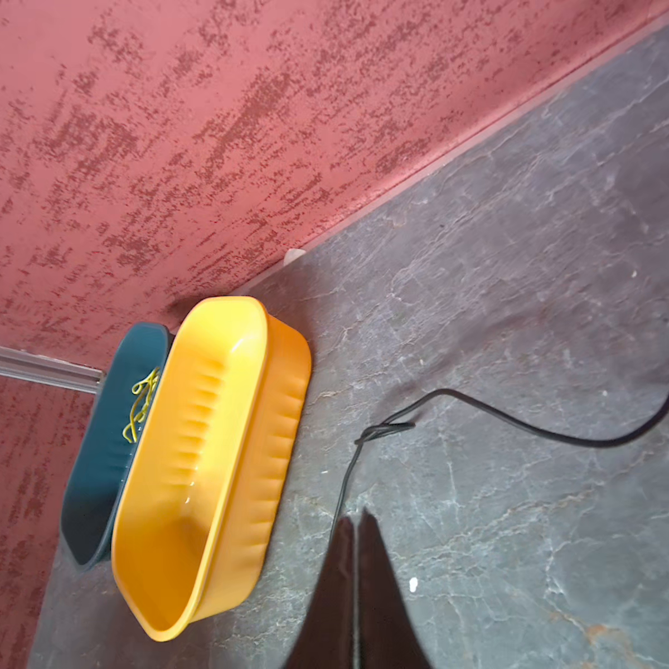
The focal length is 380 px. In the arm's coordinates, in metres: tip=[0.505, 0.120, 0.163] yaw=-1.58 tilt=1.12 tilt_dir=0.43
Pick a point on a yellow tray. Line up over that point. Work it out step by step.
Yellow tray: at (198, 505)
Going straight down, the gripper lands at: (537, 536)
Error right in the image ≈ -0.322 m
Error up in the image ≈ 0.028 m
Image right, in the arm's axes = (cos(yaw), sin(yaw)) = (cos(-1.58), sin(-1.58)) = (-0.009, -1.000)
Image up, in the arm's axes = (-sin(yaw), cos(yaw)) = (1.000, -0.009)
Move = error right · image right + error up · image up = -0.322 · (-0.009, -1.000) + 0.028 · (1.000, -0.009) = (0.031, 0.322) m
New position = tip + move = (0.505, 0.120) + (0.031, 0.322) = (0.536, 0.442) m
Length of the move = √(0.031² + 0.322²) = 0.323 m
Lined up before the move (within 0.02 m)? 0.323 ≥ 0.02, so no
